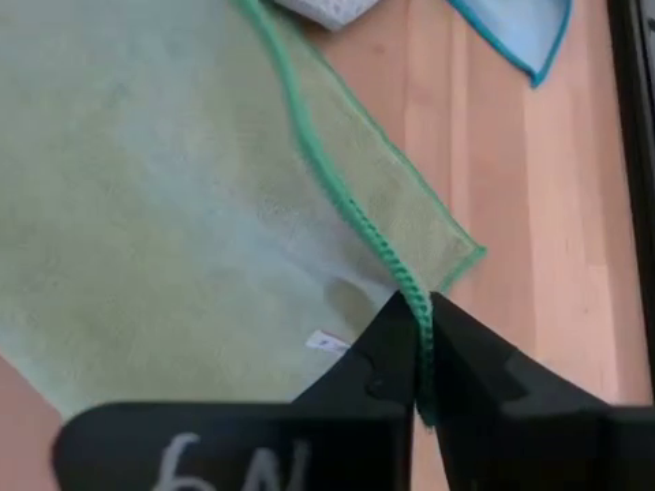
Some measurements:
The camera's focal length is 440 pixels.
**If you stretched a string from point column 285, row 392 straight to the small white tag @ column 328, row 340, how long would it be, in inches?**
The distance from point column 285, row 392 to the small white tag @ column 328, row 340 is 1.2 in.

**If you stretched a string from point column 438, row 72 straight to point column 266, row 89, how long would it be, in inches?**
The distance from point column 438, row 72 to point column 266, row 89 is 4.6 in.

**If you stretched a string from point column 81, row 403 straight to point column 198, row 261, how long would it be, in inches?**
The distance from point column 81, row 403 to point column 198, row 261 is 2.8 in.

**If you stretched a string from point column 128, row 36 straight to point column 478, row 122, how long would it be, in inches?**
The distance from point column 128, row 36 to point column 478, row 122 is 8.1 in.

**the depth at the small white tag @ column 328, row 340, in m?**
In camera coordinates, the small white tag @ column 328, row 340 has a depth of 0.222 m.

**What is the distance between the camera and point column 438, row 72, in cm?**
Along the camera's viewing axis, point column 438, row 72 is 28.3 cm out.

